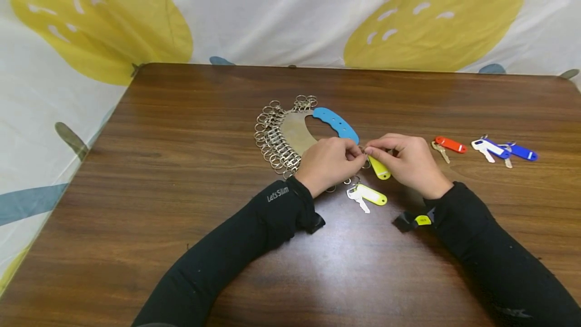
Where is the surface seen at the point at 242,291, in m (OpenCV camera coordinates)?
(-0.073, 0.197, 0.326)

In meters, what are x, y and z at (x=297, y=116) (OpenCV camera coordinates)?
(0.005, -0.108, 0.479)

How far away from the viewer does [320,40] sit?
471mm

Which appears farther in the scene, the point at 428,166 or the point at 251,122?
the point at 251,122

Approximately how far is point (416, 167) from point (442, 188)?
0.04m

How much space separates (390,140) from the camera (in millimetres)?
350

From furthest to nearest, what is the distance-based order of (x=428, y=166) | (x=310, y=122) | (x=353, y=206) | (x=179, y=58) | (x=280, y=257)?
1. (x=179, y=58)
2. (x=310, y=122)
3. (x=353, y=206)
4. (x=280, y=257)
5. (x=428, y=166)

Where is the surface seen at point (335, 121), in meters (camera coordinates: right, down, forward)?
(0.083, -0.095, 0.471)

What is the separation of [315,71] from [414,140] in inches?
13.05

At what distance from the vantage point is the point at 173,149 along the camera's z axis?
1.462 feet

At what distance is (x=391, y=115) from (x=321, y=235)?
0.31 metres

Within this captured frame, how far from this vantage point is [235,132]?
0.46 m

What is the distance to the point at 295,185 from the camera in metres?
0.31

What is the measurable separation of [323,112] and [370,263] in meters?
0.32

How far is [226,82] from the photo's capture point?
541 mm

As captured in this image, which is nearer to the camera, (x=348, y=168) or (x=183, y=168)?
(x=348, y=168)

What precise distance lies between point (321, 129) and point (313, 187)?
0.614 feet

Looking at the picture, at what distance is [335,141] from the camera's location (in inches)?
13.42

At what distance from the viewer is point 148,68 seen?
565 mm

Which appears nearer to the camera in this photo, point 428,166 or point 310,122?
point 428,166

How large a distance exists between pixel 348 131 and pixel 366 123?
47 mm

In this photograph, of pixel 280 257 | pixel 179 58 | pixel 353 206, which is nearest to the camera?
pixel 280 257

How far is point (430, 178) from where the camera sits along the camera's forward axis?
1.031 ft
